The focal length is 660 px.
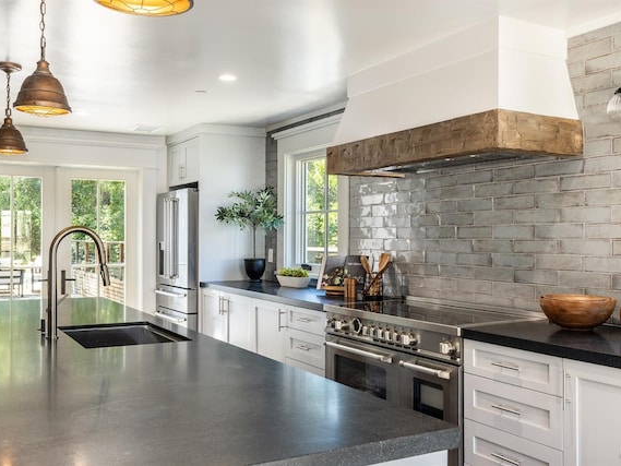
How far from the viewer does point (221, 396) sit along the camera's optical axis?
1.57 meters

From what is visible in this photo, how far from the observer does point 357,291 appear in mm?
4290

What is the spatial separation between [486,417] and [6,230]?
4.78 m

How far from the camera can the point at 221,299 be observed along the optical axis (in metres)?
5.40

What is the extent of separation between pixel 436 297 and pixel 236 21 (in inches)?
76.1

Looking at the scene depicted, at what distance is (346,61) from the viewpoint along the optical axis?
3.70m

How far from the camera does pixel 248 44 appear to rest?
134 inches

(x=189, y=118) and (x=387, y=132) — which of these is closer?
(x=387, y=132)

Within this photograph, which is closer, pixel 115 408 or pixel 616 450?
pixel 115 408

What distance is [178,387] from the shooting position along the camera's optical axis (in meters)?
1.67

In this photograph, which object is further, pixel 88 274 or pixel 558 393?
pixel 88 274

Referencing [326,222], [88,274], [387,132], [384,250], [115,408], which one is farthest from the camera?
[88,274]

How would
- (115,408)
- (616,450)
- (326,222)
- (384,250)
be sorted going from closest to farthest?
(115,408) < (616,450) < (384,250) < (326,222)

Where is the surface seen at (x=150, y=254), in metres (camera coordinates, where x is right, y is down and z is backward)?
(-1.57, 0.21, -6.44)

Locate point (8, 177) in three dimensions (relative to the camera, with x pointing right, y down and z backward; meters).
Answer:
(-2.75, -0.51, -5.97)

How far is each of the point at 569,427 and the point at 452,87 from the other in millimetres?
1630

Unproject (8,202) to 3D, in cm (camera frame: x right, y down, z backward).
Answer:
(-274, -28, -595)

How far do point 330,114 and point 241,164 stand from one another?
51.3 inches

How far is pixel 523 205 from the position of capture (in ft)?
10.9

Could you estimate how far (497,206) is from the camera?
3.49m

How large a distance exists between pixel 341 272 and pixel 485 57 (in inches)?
76.0

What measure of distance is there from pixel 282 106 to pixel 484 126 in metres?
2.35

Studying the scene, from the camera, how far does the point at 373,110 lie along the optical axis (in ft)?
12.2
